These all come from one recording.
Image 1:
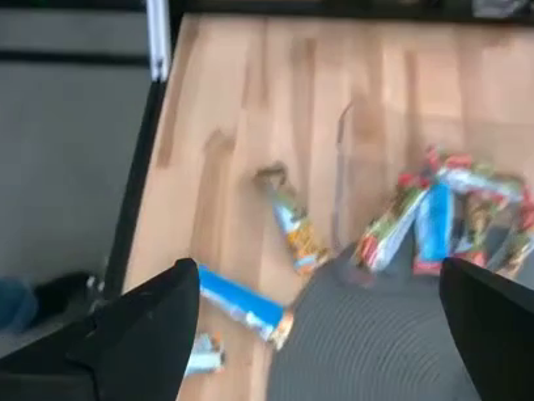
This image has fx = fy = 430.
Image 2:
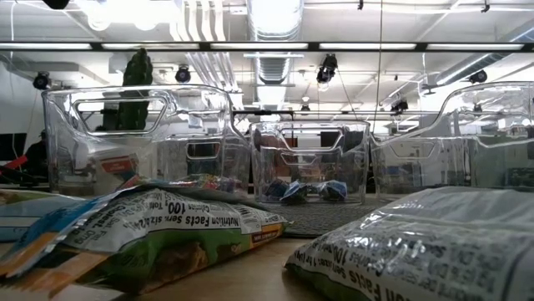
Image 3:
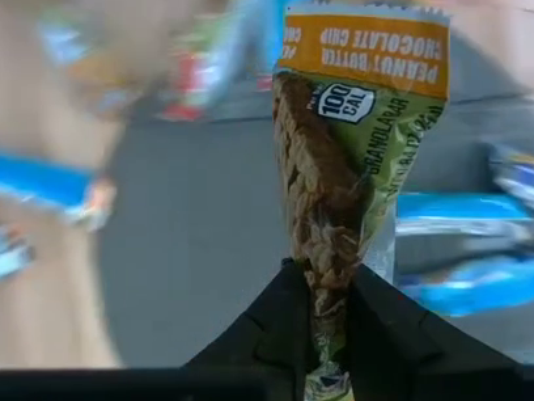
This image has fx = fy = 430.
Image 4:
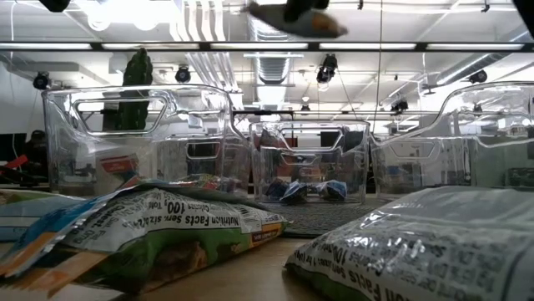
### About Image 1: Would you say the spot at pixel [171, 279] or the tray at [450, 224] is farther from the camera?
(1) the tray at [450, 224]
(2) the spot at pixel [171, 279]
(1)

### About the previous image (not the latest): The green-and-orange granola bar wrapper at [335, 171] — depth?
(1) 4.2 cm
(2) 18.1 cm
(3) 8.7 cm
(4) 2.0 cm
(3)

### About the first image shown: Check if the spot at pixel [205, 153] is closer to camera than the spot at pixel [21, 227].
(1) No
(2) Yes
(2)

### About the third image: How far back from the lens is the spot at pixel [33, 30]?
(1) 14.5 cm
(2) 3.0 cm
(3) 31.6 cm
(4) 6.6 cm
(3)

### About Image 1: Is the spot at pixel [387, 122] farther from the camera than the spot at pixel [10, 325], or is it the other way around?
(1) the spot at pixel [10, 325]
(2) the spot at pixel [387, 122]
(1)

